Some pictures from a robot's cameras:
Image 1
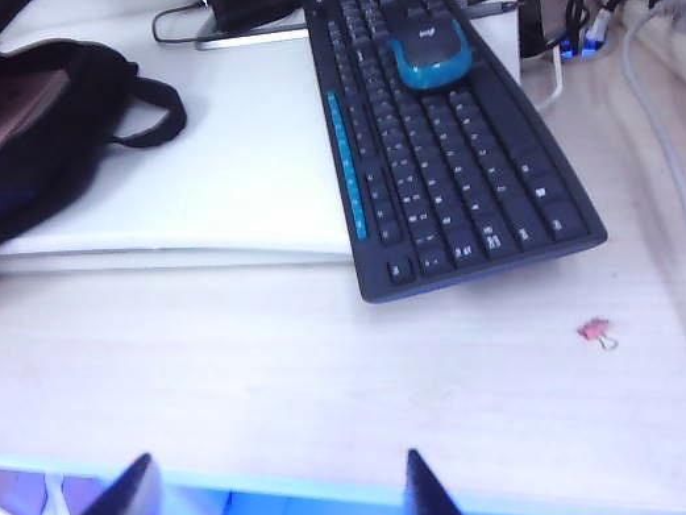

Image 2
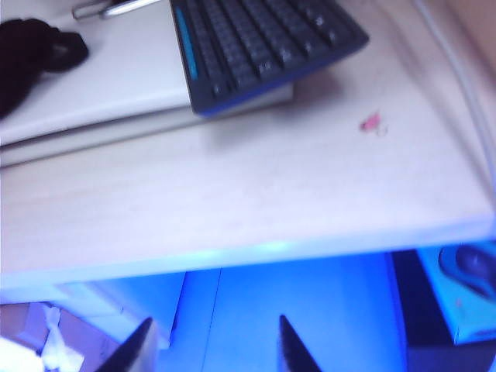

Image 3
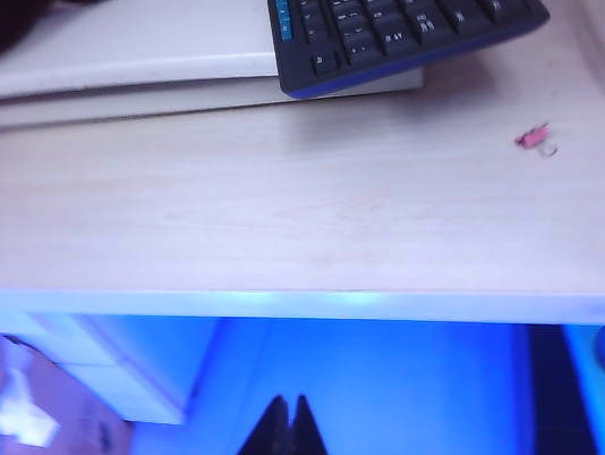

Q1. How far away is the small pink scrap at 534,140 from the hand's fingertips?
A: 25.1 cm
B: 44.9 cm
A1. A

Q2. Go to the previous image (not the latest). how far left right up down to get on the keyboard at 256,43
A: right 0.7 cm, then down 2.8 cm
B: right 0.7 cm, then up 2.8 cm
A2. B

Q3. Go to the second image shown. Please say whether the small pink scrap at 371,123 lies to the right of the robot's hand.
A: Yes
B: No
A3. A

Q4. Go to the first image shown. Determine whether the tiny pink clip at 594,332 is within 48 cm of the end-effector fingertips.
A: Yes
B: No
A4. A

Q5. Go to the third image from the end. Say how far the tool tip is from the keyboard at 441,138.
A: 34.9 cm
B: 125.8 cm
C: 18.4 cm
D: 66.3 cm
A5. A

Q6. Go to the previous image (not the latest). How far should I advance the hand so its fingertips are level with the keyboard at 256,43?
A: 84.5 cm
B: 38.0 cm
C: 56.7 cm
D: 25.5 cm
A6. D

